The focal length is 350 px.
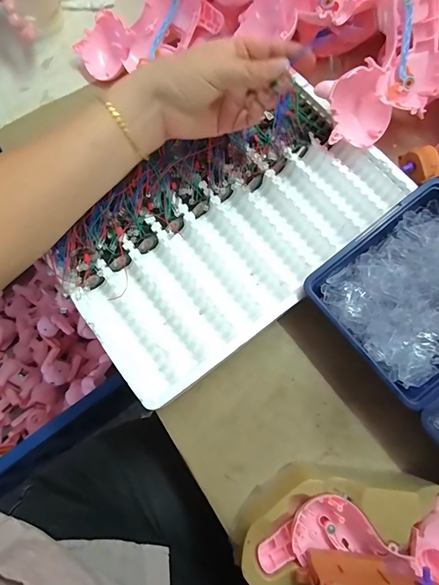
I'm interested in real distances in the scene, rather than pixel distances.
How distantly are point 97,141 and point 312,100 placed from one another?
0.26 meters

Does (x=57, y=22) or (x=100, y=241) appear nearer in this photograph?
(x=100, y=241)

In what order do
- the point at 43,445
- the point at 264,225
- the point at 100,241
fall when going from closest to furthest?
1. the point at 100,241
2. the point at 264,225
3. the point at 43,445

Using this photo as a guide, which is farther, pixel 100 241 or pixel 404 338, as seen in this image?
pixel 100 241

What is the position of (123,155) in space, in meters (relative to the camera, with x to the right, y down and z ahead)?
(-0.079, -0.112, 0.288)

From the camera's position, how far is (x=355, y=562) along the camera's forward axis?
0.27 m

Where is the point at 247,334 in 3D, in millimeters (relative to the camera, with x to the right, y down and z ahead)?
(26, 38, 322)

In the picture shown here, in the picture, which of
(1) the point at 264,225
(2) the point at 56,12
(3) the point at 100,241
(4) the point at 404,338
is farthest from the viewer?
(2) the point at 56,12

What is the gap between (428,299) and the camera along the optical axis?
0.32 m

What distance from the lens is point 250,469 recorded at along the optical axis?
0.34 m

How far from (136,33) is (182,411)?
0.44 m

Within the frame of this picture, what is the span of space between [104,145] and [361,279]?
0.807 ft

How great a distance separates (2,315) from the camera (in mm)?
1052

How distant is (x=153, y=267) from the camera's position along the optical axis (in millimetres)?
366

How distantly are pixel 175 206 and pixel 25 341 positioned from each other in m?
0.81

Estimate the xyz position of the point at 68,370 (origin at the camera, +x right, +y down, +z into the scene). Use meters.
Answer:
(-0.373, 0.192, 0.866)

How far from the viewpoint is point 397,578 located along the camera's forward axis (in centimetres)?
25.5

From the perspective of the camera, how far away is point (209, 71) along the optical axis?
0.27 metres

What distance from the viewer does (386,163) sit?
1.222ft

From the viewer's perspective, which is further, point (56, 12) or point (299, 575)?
point (56, 12)

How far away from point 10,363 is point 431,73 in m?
1.06

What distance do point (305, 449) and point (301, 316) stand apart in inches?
5.12

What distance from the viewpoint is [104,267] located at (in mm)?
344
